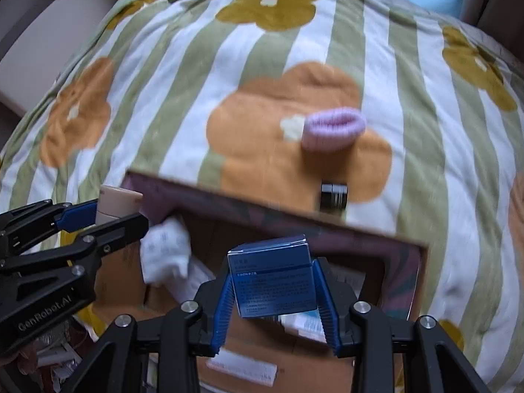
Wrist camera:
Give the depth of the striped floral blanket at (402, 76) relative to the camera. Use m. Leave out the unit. 0.292
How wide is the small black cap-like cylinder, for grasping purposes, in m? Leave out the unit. 0.031
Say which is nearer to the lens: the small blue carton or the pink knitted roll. small blue carton
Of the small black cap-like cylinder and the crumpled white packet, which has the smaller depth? crumpled white packet
